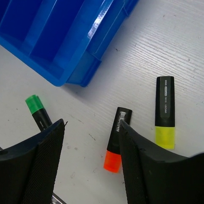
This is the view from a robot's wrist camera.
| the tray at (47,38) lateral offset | left by 76 mm |
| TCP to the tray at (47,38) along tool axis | 170 mm |
